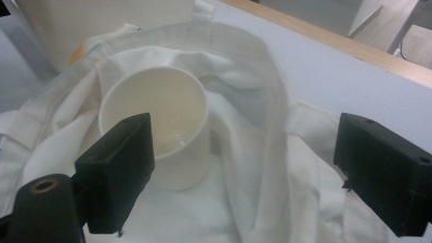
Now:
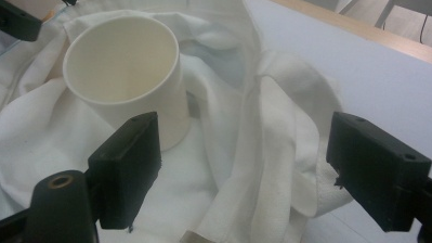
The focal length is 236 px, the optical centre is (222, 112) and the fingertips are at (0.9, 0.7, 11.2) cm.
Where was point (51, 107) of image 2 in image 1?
[78, 145]
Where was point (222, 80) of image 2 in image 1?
[244, 119]
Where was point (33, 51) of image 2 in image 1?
[65, 89]
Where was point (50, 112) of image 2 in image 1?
[77, 149]
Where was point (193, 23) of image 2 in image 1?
[216, 62]
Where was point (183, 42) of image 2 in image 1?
[205, 77]
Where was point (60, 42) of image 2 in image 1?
[90, 81]
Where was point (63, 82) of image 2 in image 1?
[91, 119]
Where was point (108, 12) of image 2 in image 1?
[136, 49]
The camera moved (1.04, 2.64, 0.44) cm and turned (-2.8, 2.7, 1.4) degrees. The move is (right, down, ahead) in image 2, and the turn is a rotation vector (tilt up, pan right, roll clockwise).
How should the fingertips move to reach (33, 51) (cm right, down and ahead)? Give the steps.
In image 1: (65, 89)
Lens distortion: small
Without the rotation = (65, 89) rotated by (2.8, -2.7, -1.4) degrees = (47, 80)
Disparity in y = 80 − 51 = 29 px
Pixels from centre = 80 − 112 = -32 px
Depth = (focal length × move down − pixels from centre × move ahead) ÷ disparity = (236 × 2.64 − (-32) × 0.44) ÷ 29 = (623.04 − (-14.08)) ÷ 29 = 637.12 ÷ 29 = 22.0 cm
Right of the camera ≈ -17.9 cm
Down from the camera ≈ -5.7 cm
From the fingertips = (right, down, depth) − fingertips = (-17.9, -5.7, 22.0) − (0.9, 0.7, 11.2) = (-18.8, -6.4, 10.8) cm
Between the fingers? no
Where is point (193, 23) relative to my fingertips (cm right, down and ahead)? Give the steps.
In image 1: (216, 62)
Lens distortion: small
Without the rotation = (216, 62) rotated by (2.8, -2.7, -1.4) degrees = (203, 50)
Disparity in y = 50 − 23 = 27 px
Pixels from centre = 50 − 112 = -62 px
Depth = (focal length × move down − pixels from centre × move ahead) ÷ disparity = (236 × 2.64 − (-62) × 0.44) ÷ 27 = (623.04 − (-27.28)) ÷ 27 = 650.32 ÷ 27 = 24.1 cm
Right of the camera = (x − centre x) × depth ÷ focal length = (193 − 222) × 24.1 ÷ 236 = -3.0 cm
Down from the camera = (y − centre y) × depth ÷ focal length = (23 − 112) × 24.1 ÷ 236 = -9.1 cm
From the fingertips = (right, down, depth) − fingertips = (-3.0, -9.1, 24.1) − (0.9, 0.7, 11.2) = (-3.9, -9.8, 12.9) cm
Between the fingers? no
